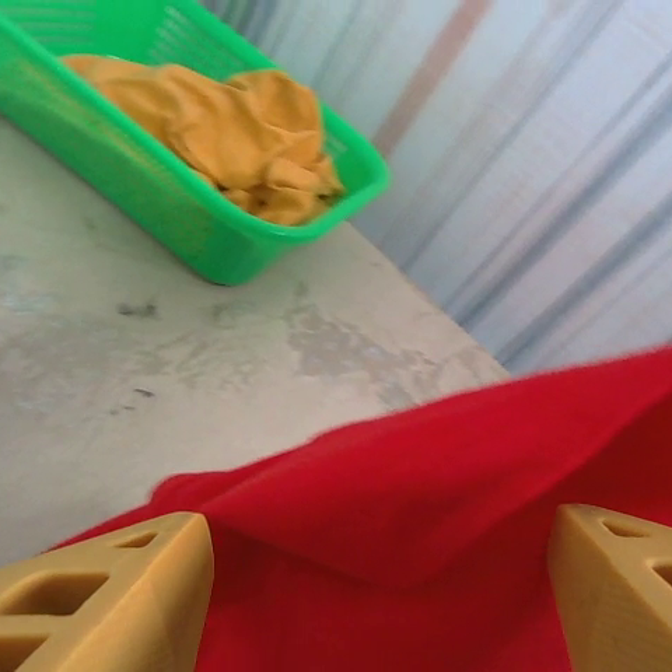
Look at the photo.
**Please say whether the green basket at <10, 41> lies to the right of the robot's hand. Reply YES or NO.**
NO

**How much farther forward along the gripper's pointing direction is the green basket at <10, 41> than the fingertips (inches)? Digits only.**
14.1

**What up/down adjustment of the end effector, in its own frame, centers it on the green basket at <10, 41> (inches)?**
up by 3.5

